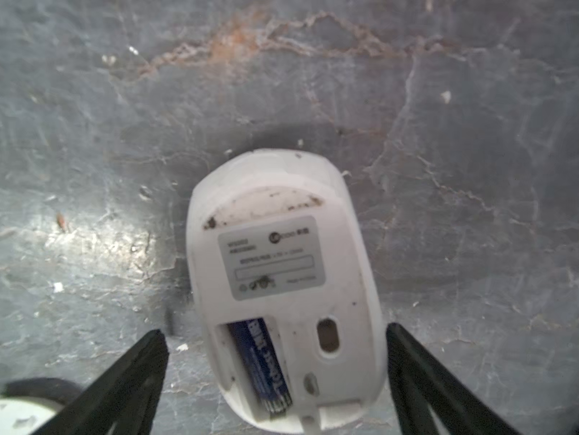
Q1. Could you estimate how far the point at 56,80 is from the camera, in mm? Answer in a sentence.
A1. The point at 56,80 sits 67 mm from the camera.

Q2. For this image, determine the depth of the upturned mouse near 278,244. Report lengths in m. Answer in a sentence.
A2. The distance between the lens and the upturned mouse near 278,244 is 0.070 m.

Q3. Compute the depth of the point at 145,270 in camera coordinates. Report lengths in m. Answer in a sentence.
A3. The point at 145,270 is at a depth of 0.091 m.

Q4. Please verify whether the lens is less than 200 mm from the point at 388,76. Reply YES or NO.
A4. YES

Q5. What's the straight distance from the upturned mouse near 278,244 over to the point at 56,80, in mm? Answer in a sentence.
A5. distance from the upturned mouse near 278,244 to the point at 56,80 is roughly 81 mm

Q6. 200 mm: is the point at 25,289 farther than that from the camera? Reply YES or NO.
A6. NO

